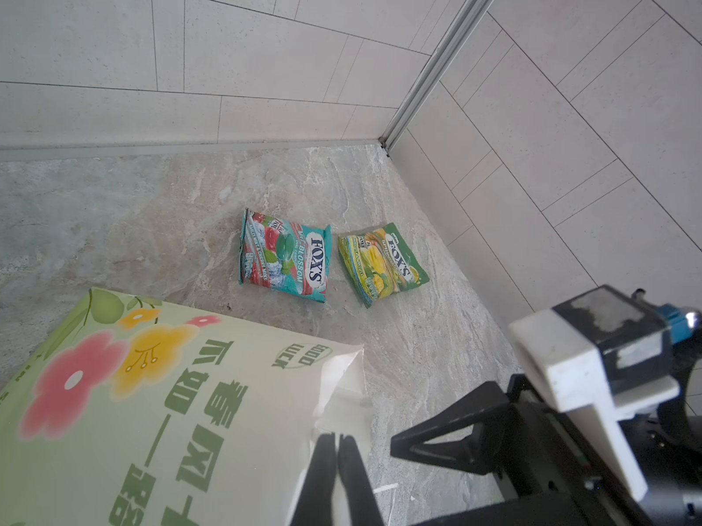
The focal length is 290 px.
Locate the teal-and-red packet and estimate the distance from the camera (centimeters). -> <284, 257>, 47.2 centimeters
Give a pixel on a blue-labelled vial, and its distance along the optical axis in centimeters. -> I don't see the blue-labelled vial anywhere in the frame.
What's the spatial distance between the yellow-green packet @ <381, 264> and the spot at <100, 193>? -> about 45.7 centimeters
